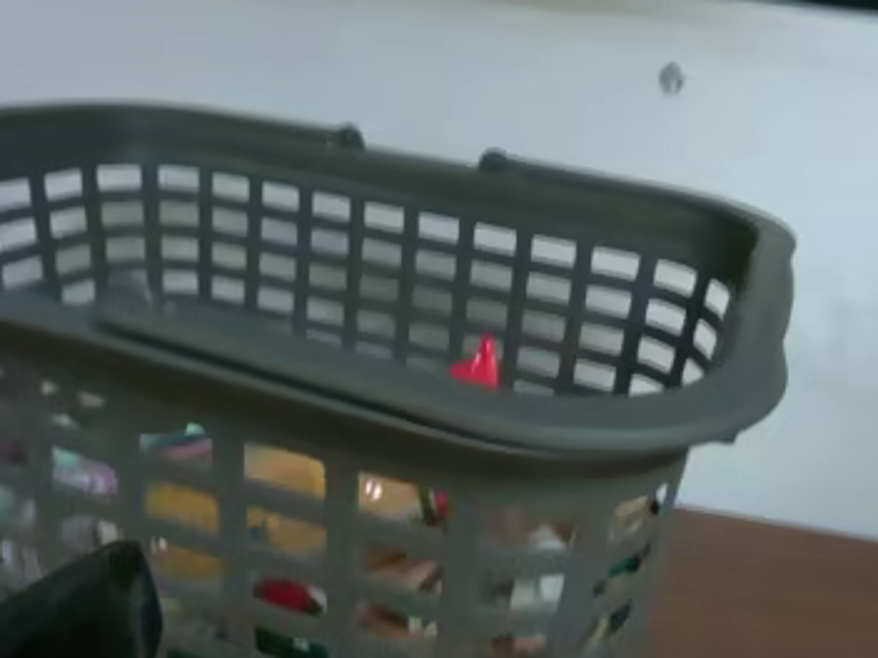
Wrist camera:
fingertip-to-basket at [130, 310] distance:
15.8 centimeters
